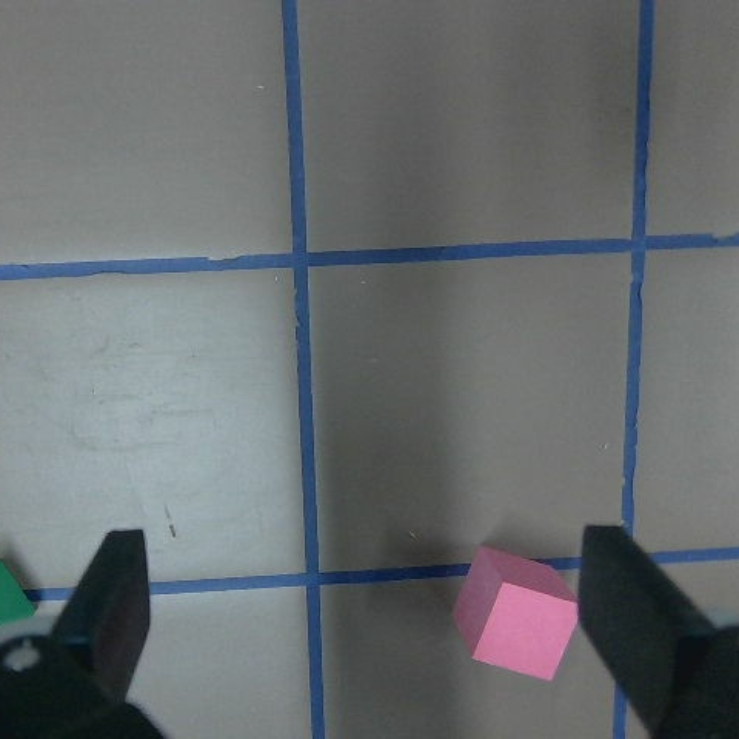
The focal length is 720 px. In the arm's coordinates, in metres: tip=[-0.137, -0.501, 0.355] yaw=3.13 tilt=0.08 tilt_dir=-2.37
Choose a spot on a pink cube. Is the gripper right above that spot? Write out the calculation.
Pink cube: at (516, 607)
Going straight down, the gripper lands at: (309, 347)
Error right in the picture ≈ 0.137 m
Error up in the picture ≈ -0.177 m
Picture right, in the arm's axes = (cos(yaw), sin(yaw)) = (cos(3.13), sin(3.13)) = (-1.000, 0.012)
Picture up, in the arm's axes = (-sin(yaw), cos(yaw)) = (-0.012, -1.000)
Move = error right · picture right + error up · picture up = 0.137 · (-1.000, 0.012) + (-0.177) · (-0.012, -1.000) = (-0.135, 0.179) m
Target = tip + move = (-0.137, -0.501) + (-0.135, 0.179) = (-0.272, -0.322) m
Distance to move = √((-0.135)² + 0.179²) = 0.224 m
Lined up (within 0.02 m)? 0.224 ≥ 0.02, so no
